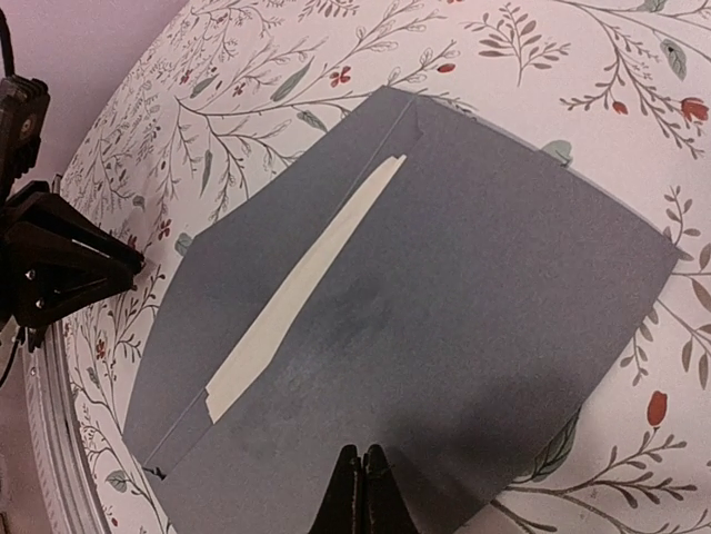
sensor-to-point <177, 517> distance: 0.14 m.
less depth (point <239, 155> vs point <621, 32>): Point <621, 32>.
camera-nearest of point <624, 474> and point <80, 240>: Point <624, 474>.
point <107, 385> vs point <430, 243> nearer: Point <430, 243>.
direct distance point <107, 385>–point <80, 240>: 0.10 m.
